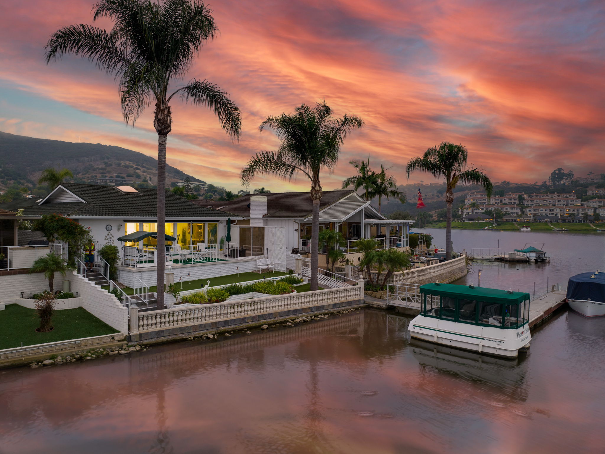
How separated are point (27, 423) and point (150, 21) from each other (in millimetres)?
15638

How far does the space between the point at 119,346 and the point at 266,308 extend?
23.7ft

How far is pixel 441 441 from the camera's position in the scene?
9521 mm

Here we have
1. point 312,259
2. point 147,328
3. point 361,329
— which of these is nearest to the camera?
point 147,328

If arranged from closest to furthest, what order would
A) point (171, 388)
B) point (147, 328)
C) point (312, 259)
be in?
1. point (171, 388)
2. point (147, 328)
3. point (312, 259)

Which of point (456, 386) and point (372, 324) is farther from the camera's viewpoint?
point (372, 324)

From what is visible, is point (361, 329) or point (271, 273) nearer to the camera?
point (361, 329)

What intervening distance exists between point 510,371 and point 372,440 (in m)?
8.24

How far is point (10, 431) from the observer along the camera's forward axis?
9.52m

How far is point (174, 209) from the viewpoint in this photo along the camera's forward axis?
28.2m

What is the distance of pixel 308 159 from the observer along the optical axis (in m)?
23.8

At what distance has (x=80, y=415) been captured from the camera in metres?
10.3

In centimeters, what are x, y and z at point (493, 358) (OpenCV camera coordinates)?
(808, 558, 1601)

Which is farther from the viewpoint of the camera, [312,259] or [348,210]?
[348,210]

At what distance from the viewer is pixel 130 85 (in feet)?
51.5

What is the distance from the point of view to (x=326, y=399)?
38.6 feet

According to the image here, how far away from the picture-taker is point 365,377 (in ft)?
44.6

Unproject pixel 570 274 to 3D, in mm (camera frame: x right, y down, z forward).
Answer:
(34188, 6033, 48296)

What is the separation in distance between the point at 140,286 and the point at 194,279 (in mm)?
3841

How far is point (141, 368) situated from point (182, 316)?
12.0ft

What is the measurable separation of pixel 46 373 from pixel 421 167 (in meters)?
35.0

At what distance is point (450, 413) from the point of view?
36.3 feet

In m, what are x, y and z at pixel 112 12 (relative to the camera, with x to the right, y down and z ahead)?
(-8.26, -9.30, 16.44)
